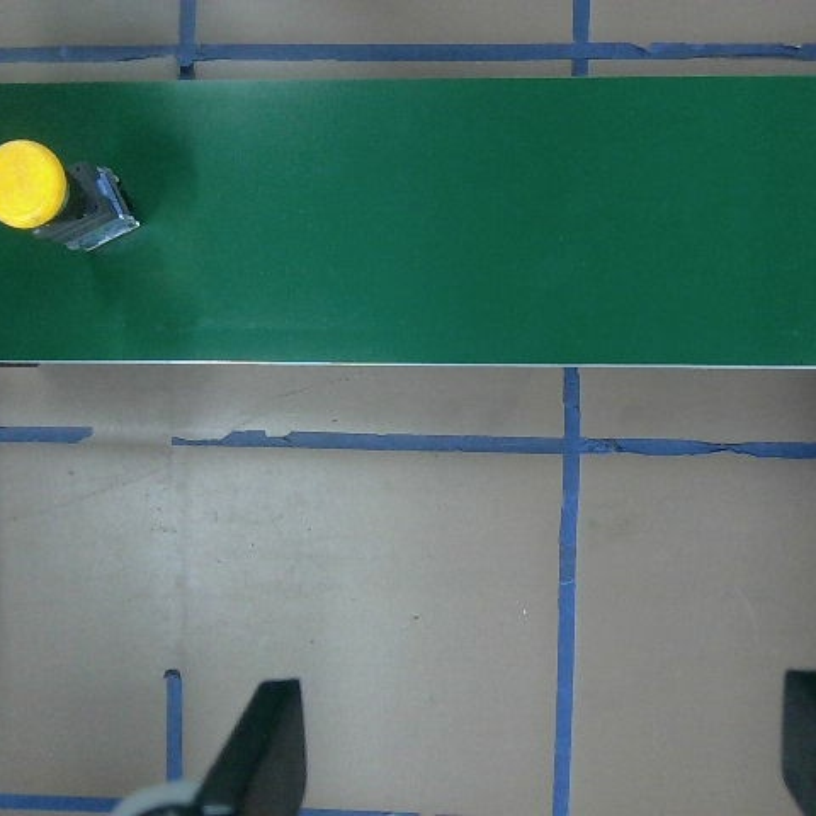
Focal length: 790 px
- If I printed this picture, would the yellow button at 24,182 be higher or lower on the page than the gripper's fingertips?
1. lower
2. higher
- 2
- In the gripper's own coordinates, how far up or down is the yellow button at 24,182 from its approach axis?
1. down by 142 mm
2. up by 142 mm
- 2
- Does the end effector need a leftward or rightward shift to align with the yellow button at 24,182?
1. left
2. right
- 1
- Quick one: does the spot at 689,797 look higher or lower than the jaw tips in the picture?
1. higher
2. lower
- 2
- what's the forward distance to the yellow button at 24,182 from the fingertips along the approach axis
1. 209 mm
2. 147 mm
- 1
